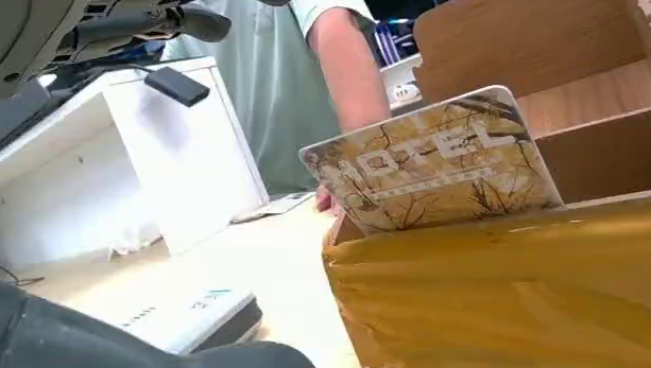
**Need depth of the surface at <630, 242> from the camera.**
I'd estimate 0.102 m.

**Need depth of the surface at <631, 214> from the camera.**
I'd estimate 0.102 m.

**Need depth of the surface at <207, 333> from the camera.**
I'd estimate 0.234 m.

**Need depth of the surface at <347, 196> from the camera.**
I'd estimate 0.126 m.

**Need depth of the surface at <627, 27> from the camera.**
I'd estimate 0.238 m.

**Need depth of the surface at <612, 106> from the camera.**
I'd estimate 0.221 m.

